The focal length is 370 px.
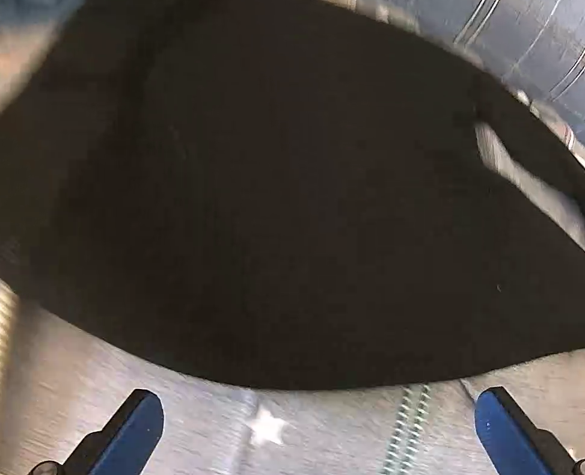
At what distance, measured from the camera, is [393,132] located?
0.692 ft

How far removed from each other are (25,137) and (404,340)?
210 millimetres

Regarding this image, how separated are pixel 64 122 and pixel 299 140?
0.12 meters

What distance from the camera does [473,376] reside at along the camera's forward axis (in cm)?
17.6

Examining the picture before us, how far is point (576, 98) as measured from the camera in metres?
0.35

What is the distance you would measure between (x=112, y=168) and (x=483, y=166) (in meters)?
0.23

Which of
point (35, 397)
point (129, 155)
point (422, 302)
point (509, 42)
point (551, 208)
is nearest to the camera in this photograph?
point (35, 397)

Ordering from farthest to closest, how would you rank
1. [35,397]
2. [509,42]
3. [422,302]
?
[509,42] → [422,302] → [35,397]

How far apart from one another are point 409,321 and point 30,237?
0.583 ft

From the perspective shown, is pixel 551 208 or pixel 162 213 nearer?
pixel 162 213

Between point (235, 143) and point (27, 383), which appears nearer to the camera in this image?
point (27, 383)

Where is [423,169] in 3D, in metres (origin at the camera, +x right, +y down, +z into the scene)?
(0.076, -0.041, 0.207)

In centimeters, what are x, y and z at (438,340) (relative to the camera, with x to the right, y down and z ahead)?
(7.5, 5.2, 17.5)

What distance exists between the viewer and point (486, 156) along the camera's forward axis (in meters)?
0.24

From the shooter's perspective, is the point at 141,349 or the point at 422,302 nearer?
the point at 141,349

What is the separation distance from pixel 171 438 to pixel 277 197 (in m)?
0.11

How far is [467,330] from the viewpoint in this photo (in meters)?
0.18

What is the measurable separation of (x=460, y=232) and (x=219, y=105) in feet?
0.49

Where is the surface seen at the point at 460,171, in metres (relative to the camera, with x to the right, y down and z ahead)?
(0.107, -0.045, 0.219)

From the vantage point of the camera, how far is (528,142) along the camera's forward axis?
0.859 feet

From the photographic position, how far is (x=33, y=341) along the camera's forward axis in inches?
4.64

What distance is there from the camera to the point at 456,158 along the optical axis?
22.3cm

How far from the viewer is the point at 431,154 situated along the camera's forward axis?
21.5 centimetres
